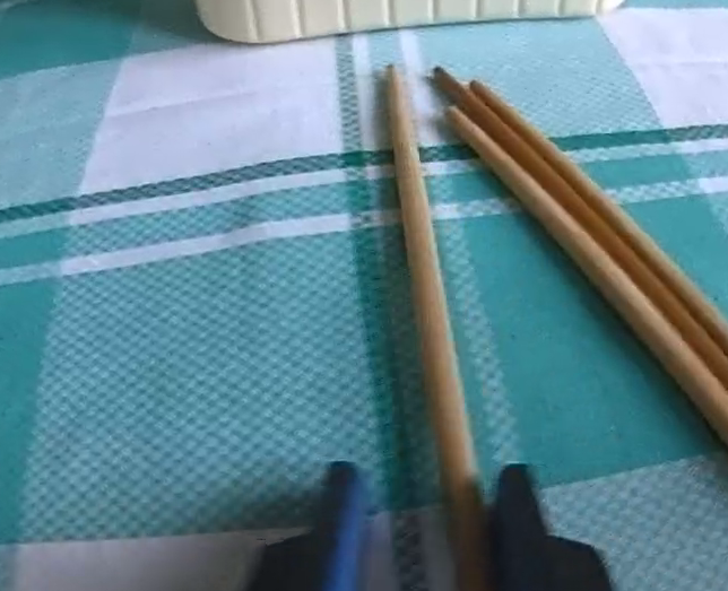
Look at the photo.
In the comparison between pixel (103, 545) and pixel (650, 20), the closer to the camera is pixel (103, 545).
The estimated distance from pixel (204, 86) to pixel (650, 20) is 159 millimetres.
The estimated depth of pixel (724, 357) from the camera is 134 millimetres.
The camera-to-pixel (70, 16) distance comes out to 254 millimetres.
